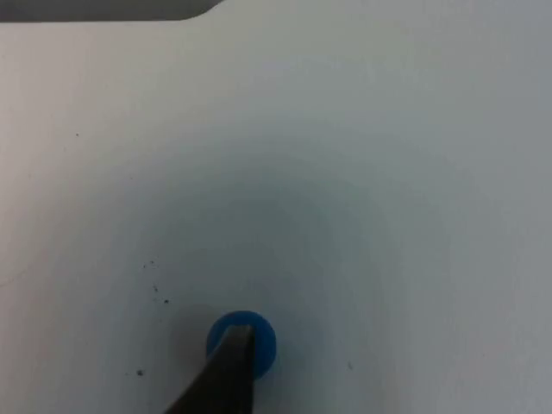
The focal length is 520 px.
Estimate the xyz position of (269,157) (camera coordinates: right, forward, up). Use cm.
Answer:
(-0.4, 41.0, 5.1)

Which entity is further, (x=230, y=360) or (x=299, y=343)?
(x=299, y=343)

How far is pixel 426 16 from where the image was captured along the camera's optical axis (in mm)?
463

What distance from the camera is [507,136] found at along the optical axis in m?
0.413

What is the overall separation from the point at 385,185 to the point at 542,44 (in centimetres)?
19.4

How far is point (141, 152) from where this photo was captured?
414mm

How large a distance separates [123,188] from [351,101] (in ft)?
0.636

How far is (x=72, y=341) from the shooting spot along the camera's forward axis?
0.356 meters

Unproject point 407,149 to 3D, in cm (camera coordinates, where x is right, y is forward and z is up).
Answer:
(10.3, 41.0, 5.6)

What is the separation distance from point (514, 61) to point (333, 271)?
241mm

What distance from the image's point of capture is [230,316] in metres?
0.331

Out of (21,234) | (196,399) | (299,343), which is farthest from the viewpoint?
(21,234)

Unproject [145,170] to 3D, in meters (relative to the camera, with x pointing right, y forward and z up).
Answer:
(-0.100, 0.408, 0.040)

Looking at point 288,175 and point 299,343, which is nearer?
point 299,343

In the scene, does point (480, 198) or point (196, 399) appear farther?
point (480, 198)

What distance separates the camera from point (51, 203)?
1.305 feet

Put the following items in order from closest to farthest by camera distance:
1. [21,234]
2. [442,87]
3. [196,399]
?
[196,399] → [21,234] → [442,87]

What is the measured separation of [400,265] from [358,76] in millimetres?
167

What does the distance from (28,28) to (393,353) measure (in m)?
0.409

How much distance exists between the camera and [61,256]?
38.1 cm

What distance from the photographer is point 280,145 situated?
1.359 ft

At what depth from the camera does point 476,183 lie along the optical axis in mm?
397

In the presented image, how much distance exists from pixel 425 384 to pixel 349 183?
15.2 centimetres
